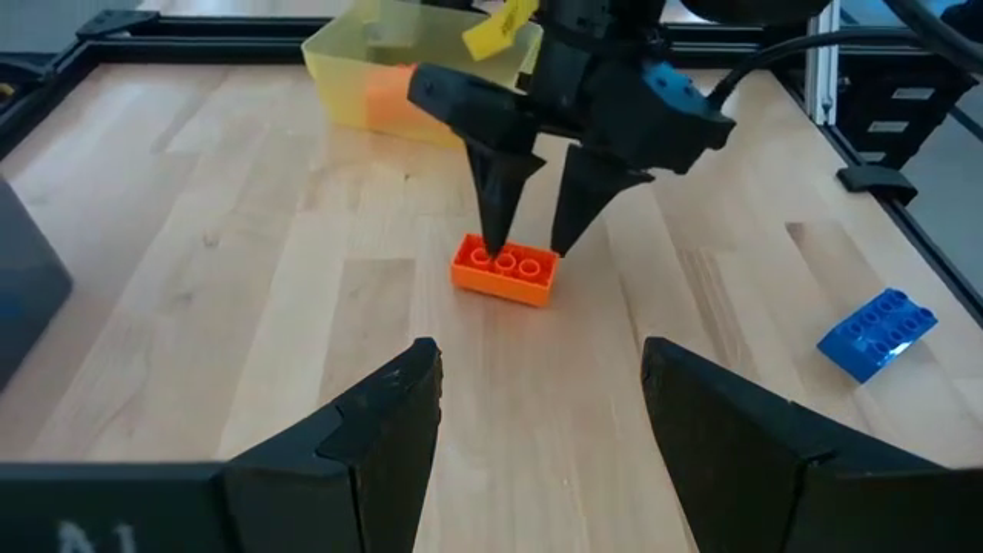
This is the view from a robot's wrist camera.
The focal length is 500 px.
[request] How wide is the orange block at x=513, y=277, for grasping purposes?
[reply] Approximately 3.6 cm.
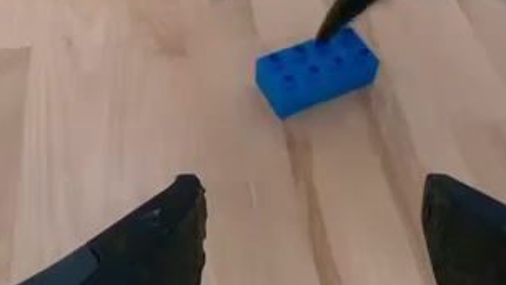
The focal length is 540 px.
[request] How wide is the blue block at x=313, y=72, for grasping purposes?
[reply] Approximately 3.4 cm.
